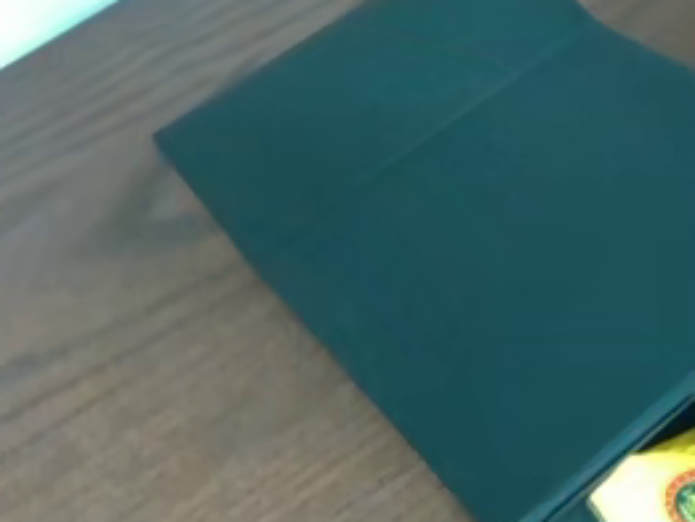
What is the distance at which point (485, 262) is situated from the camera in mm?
334

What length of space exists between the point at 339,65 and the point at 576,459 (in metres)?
0.235

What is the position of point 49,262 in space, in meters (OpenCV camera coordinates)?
(-0.124, 0.002, 0.402)

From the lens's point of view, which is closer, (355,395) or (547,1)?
(355,395)

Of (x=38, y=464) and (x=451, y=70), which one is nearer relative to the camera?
(x=38, y=464)

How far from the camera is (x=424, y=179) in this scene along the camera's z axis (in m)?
0.380

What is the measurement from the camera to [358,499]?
345 mm

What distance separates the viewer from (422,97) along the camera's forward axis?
41.1cm

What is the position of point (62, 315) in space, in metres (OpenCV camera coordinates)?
(-0.116, 0.024, 0.391)

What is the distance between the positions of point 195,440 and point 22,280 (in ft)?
0.342

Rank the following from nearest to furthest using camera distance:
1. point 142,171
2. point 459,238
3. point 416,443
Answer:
point 416,443 < point 459,238 < point 142,171

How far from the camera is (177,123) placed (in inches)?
16.54

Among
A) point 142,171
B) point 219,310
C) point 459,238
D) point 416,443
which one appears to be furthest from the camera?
point 142,171

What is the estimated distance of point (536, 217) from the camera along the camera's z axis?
34.0 centimetres

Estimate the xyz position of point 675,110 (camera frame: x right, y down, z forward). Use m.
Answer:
(0.138, -0.064, 0.353)

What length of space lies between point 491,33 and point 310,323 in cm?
17.5

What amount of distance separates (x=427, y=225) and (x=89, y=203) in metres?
0.152

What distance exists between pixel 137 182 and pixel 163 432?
11.5cm

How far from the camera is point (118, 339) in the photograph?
1.260 ft

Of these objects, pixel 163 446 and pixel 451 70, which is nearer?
pixel 163 446

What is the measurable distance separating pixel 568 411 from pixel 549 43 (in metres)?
0.210

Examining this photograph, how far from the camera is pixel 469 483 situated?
0.269 metres

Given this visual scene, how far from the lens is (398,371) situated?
312 millimetres
